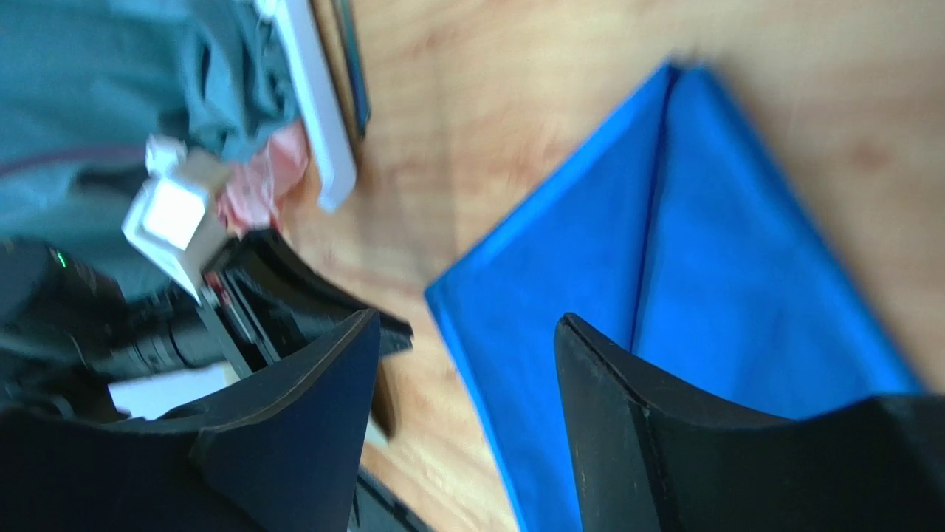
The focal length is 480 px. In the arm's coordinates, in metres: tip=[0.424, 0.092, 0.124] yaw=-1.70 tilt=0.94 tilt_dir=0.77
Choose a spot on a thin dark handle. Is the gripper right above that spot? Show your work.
Thin dark handle: pixel (354, 67)
Going straight down, the gripper lands at: (641, 244)
Error right in the image ~ -0.240 m
Error up in the image ~ 0.083 m
Image right, in the arm's axes = (cos(yaw), sin(yaw)) = (cos(-1.70), sin(-1.70)) = (-0.129, -0.992)
Image up, in the arm's axes = (-sin(yaw), cos(yaw)) = (0.992, -0.129)
Move = error right * image right + error up * image up = -0.240 * (-0.129, -0.992) + 0.083 * (0.992, -0.129) = (0.113, 0.227) m
Target = tip + move = (0.424, 0.092) + (0.113, 0.227) = (0.537, 0.319) m
Distance to move = sqrt(0.113**2 + 0.227**2) = 0.254 m
Lined up (within 0.02 m)? 0.254 >= 0.02, so no
